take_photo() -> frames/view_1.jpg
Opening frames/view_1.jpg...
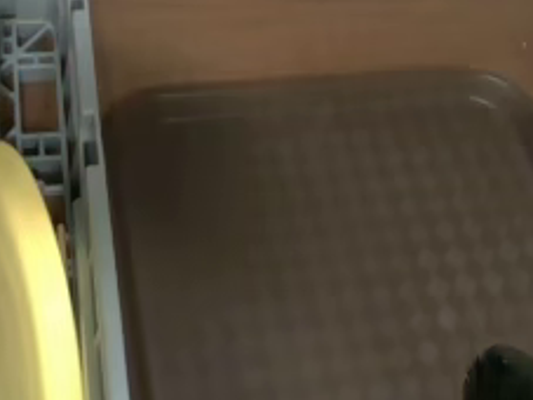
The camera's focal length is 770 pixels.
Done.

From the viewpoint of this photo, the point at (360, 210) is 51 cm away.
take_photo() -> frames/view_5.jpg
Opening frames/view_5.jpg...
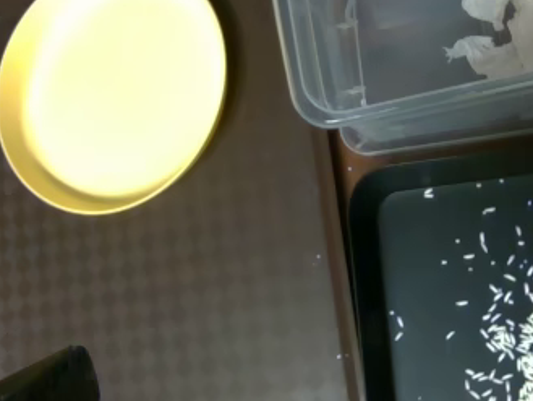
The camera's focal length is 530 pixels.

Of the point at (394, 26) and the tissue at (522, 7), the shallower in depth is the tissue at (522, 7).
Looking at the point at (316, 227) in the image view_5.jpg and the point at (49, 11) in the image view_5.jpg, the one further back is the point at (49, 11) in the image view_5.jpg.
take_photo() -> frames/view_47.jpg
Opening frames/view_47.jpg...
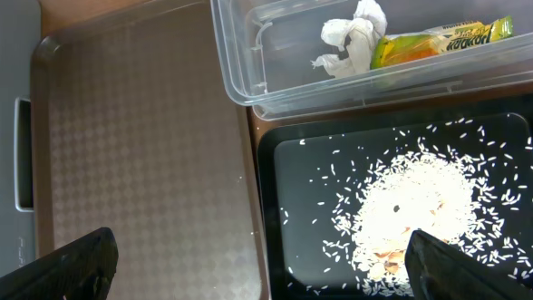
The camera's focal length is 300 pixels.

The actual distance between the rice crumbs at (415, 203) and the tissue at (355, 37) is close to 17 cm.
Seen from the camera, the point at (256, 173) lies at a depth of 33 cm.
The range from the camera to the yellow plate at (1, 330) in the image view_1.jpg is 31 cm.
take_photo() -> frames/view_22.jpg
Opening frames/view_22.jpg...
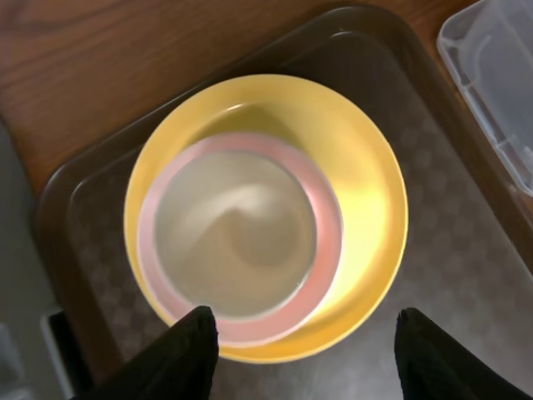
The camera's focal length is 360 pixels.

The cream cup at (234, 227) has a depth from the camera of 17 cm.
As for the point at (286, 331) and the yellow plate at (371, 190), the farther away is the yellow plate at (371, 190).
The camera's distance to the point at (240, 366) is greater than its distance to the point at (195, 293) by 8 cm.
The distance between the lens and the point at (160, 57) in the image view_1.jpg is 52 cm.
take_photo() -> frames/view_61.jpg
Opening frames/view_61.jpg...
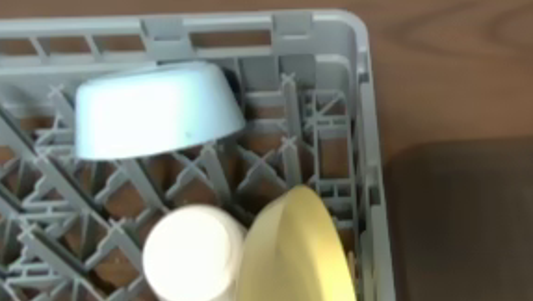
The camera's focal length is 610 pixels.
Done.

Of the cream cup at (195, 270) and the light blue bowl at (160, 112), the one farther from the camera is the light blue bowl.
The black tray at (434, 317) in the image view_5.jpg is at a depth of 30 cm.
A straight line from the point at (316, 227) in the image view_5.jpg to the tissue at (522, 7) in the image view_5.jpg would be 18 cm long.
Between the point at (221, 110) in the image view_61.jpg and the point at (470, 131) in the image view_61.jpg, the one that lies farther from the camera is the point at (470, 131) in the image view_61.jpg.
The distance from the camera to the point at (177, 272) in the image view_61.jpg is 35 cm.
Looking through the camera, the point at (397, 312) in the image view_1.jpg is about 48 cm away.
